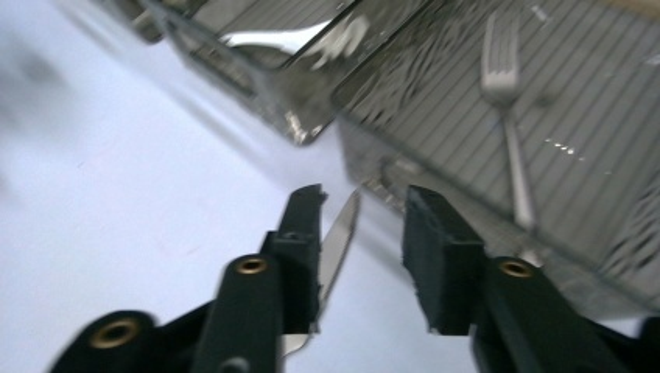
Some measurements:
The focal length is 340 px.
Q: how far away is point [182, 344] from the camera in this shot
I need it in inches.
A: 2.6
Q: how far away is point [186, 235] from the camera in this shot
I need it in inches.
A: 8.7
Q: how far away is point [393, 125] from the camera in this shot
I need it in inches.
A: 9.3
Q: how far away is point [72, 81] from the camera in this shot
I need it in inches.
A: 11.8
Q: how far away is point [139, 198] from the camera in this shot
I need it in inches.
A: 9.4
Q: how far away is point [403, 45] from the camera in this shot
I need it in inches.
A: 7.6
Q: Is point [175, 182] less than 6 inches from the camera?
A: No
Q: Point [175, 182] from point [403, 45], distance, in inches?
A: 7.0
